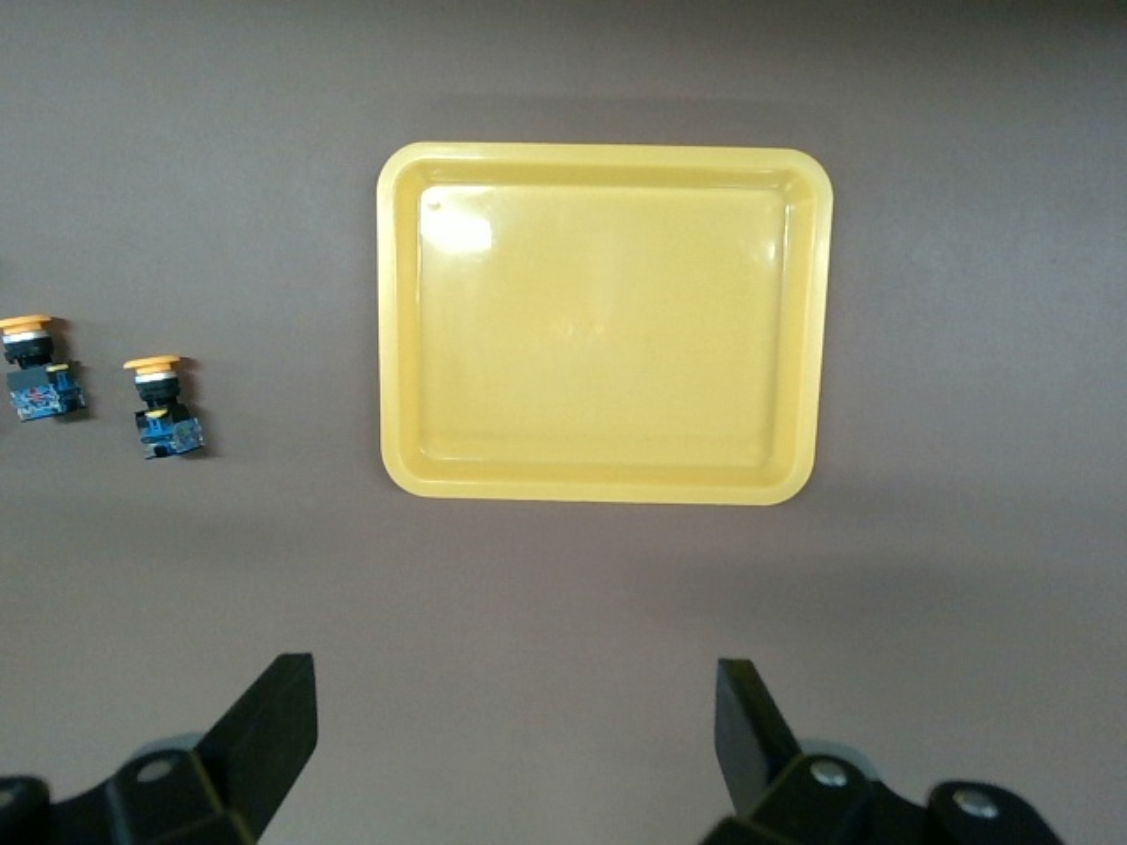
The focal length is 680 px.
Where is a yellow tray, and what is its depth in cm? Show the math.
Position in the image: (599, 317)
Edges: (380, 318), (823, 328)
Apparent size = √((823 − 380)² + (328 − 318)²) = 443 px
Actual size ≈ 33.5 cm
Depth = focal length × actual size / apparent size = 680 × 33.5 / 443 = 51.4 cm
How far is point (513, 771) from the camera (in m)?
0.593
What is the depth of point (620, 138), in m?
0.515
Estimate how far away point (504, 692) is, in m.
0.582
